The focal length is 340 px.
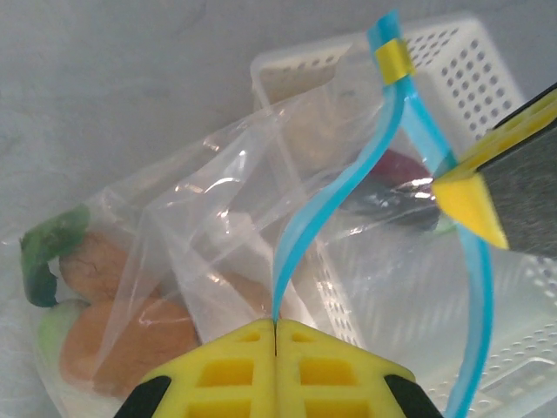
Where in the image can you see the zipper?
(322, 209)

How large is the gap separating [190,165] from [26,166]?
149 mm

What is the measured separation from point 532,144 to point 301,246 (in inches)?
3.15

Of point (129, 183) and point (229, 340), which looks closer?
point (229, 340)

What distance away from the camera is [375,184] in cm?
35.6

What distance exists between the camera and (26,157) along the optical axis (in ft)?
1.03

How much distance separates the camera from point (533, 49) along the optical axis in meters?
0.46

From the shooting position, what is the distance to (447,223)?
0.37 m

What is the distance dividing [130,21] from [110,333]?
1.049ft

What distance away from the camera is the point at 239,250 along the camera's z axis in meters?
0.32

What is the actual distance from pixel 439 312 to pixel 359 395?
336 mm

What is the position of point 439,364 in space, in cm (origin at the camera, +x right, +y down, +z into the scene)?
(16.4, 15.3, 33.5)

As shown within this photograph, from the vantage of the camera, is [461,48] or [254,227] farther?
[461,48]

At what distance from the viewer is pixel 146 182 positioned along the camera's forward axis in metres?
0.33

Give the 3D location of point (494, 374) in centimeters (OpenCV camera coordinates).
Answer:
(22.3, 16.5, 34.1)

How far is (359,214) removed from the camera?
1.178 ft

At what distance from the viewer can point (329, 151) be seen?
0.35 m

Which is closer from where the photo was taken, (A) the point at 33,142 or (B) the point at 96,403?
(B) the point at 96,403
